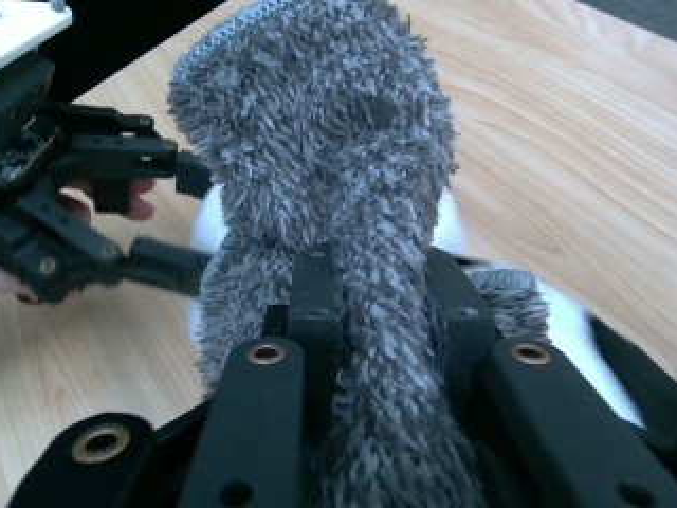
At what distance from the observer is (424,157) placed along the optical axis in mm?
93

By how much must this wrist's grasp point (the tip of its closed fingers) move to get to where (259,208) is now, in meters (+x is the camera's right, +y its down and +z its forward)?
(-0.027, -0.017, -0.002)

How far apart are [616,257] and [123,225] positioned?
33.0 cm

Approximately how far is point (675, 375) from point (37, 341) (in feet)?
1.241

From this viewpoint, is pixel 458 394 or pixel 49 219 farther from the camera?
pixel 49 219

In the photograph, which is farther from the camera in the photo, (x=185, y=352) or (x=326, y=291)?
(x=185, y=352)

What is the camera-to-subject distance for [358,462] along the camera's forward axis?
0.237 feet

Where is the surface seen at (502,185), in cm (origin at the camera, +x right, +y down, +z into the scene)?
(10.5, -4.4, 29.5)

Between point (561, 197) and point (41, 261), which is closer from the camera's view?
point (41, 261)

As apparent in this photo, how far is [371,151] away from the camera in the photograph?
0.317 feet

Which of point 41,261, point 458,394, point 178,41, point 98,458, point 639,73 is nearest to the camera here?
point 98,458

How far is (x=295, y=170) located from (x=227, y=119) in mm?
23

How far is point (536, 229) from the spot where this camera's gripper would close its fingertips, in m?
0.199

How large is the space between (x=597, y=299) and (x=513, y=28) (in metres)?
0.232

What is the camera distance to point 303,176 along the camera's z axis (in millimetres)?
108

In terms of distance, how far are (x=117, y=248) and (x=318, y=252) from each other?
0.412 feet

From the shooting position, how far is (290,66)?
10.8 cm

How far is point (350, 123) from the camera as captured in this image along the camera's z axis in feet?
0.337

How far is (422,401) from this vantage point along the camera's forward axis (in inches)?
2.88

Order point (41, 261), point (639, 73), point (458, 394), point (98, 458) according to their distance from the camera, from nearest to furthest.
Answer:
point (98, 458), point (458, 394), point (41, 261), point (639, 73)

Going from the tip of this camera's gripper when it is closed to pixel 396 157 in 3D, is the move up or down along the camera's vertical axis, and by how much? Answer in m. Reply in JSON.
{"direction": "up", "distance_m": 0.026}

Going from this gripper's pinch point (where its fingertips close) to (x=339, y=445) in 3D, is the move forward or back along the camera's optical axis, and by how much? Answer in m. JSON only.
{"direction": "back", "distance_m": 0.037}

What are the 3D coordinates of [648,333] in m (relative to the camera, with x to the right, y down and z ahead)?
(0.159, 0.041, 0.237)

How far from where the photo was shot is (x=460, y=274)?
0.089m

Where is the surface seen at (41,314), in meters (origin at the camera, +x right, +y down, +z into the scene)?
(-0.209, 0.042, 0.318)

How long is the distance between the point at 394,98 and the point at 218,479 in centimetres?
7.8

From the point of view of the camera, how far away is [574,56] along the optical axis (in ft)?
1.104
